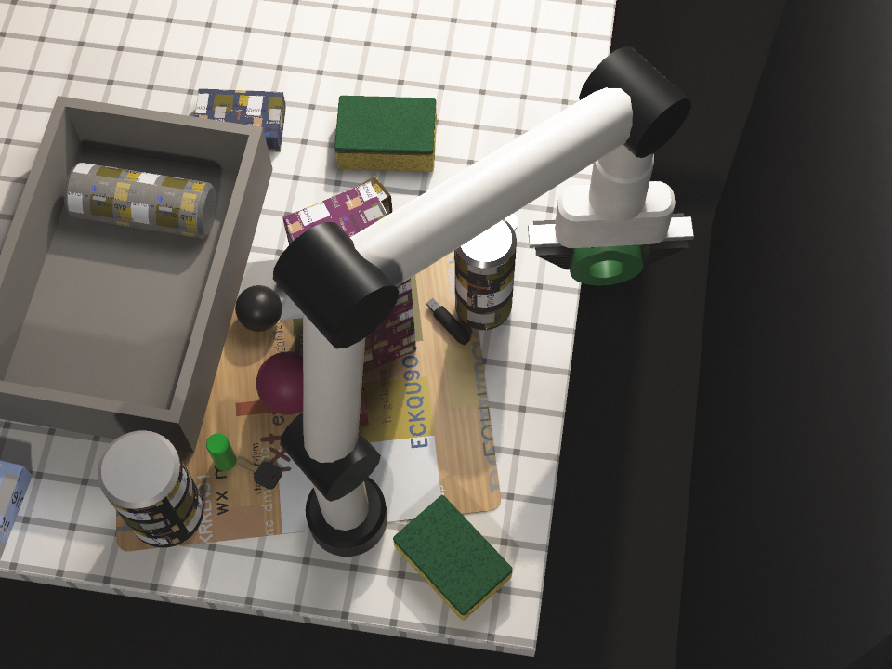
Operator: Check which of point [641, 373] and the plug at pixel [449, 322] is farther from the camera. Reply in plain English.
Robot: From the camera's viewpoint, the farther of point [641, 373] and the plug at pixel [449, 322] is point [641, 373].
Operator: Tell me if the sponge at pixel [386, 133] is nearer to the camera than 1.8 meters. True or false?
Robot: true
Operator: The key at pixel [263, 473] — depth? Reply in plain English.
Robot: The key at pixel [263, 473] has a depth from the camera of 1.23 meters.
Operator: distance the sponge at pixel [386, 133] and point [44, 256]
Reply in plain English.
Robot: Taking depth into account, the sponge at pixel [386, 133] and point [44, 256] are 0.35 meters apart.
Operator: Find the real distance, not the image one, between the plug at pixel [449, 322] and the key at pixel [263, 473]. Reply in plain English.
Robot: A string stretched from the plug at pixel [449, 322] to the key at pixel [263, 473] would measure 0.22 meters.
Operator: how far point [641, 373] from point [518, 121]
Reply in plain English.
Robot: The actual distance between point [641, 373] and point [518, 121] is close to 0.90 meters.
